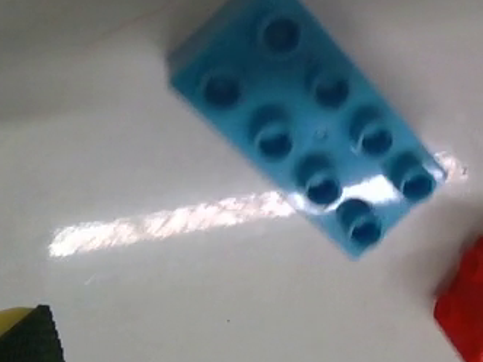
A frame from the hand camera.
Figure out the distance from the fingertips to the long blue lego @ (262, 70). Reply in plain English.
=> Distance from the claw tips to the long blue lego @ (262, 70) is estimated at 5.2 centimeters.
